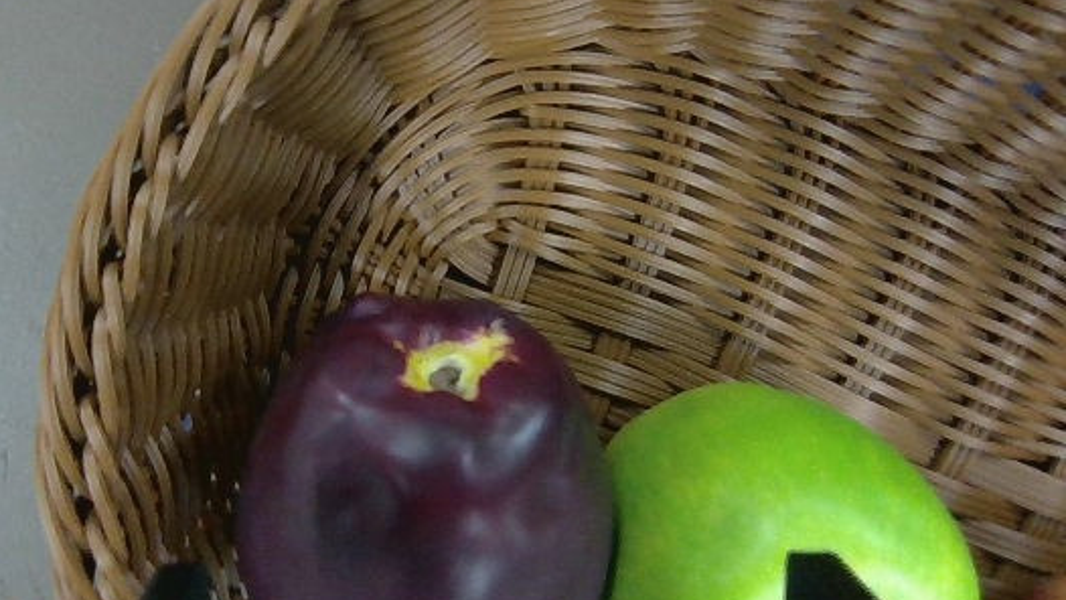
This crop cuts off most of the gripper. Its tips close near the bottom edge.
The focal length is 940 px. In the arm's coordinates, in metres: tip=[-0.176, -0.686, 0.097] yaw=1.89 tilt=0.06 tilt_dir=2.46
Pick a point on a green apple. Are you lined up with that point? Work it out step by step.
Green apple: pixel (738, 473)
Spot straight below the gripper: (486, 561)
Error right in the image: about 0.052 m
Error up in the image: about 0.009 m
Image right, in the arm's axes = (cos(yaw), sin(yaw)) = (cos(1.89), sin(1.89)) = (-0.314, 0.949)
Image up, in the arm's axes = (-sin(yaw), cos(yaw)) = (-0.949, -0.314)
Move = error right * image right + error up * image up = 0.052 * (-0.314, 0.949) + 0.009 * (-0.949, -0.314) = (-0.025, 0.047) m
Target = tip + move = (-0.176, -0.686) + (-0.025, 0.047) = (-0.201, -0.639) m
Length of the move = sqrt((-0.025)^2 + 0.047^2) = 0.053 m
Lined up (within 0.02 m)? 0.053 >= 0.02, so no
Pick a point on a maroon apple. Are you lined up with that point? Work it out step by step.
Maroon apple: pixel (424, 507)
Spot straight below the gripper: (486, 561)
Error right in the image: about -0.011 m
Error up in the image: about 0.010 m
Image right, in the arm's axes = (cos(yaw), sin(yaw)) = (cos(1.89), sin(1.89)) = (-0.314, 0.949)
Image up, in the arm's axes = (-sin(yaw), cos(yaw)) = (-0.949, -0.314)
Move = error right * image right + error up * image up = -0.011 * (-0.314, 0.949) + 0.010 * (-0.949, -0.314) = (-0.006, -0.014) m
Target = tip + move = (-0.176, -0.686) + (-0.006, -0.014) = (-0.182, -0.700) m
Length of the move = sqrt((-0.006)^2 + (-0.014)^2) = 0.015 m
Lined up (within 0.02 m)? 0.015 < 0.02, so yes
